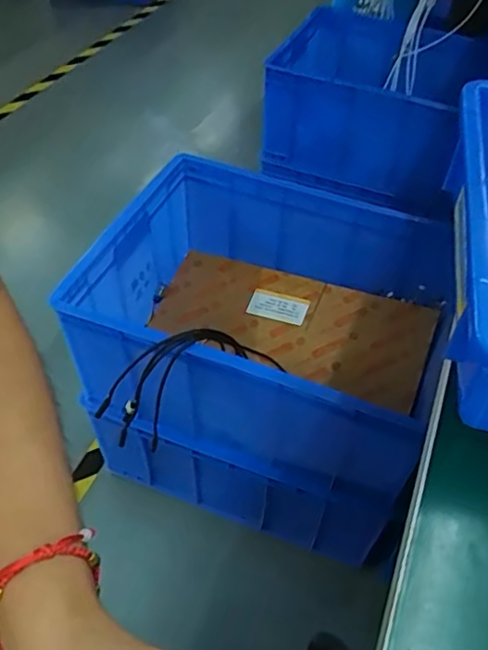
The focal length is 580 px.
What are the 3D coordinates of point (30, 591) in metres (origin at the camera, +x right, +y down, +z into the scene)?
(-0.086, 0.107, 0.232)

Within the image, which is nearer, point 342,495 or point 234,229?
point 342,495

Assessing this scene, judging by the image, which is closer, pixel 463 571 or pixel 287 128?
pixel 463 571

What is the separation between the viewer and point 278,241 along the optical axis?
3.392 feet

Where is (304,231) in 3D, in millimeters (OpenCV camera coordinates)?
(104, -162, 1011)

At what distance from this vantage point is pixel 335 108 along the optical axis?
1283 millimetres

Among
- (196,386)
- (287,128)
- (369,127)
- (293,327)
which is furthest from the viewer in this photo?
(287,128)

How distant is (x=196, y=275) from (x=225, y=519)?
1.445 feet

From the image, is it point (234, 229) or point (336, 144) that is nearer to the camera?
point (234, 229)

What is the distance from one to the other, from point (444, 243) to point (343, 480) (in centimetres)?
40.1

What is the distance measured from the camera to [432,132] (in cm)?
115.8

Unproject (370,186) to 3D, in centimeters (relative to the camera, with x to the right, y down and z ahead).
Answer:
(28.9, -31.4, 132.7)

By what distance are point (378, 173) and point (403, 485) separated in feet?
2.519

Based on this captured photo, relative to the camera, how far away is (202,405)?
823mm

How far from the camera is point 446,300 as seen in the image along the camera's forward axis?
97.2 centimetres

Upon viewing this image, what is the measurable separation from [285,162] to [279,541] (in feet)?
2.858

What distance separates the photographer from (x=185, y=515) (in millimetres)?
1050

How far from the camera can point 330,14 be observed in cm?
146.5

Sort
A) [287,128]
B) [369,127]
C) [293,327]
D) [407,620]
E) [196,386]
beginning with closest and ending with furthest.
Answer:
[407,620] < [196,386] < [293,327] < [369,127] < [287,128]

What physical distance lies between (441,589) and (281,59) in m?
1.250

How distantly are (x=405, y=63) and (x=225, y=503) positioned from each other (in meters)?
1.190

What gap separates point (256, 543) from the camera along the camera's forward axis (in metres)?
1.007

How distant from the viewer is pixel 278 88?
4.351ft
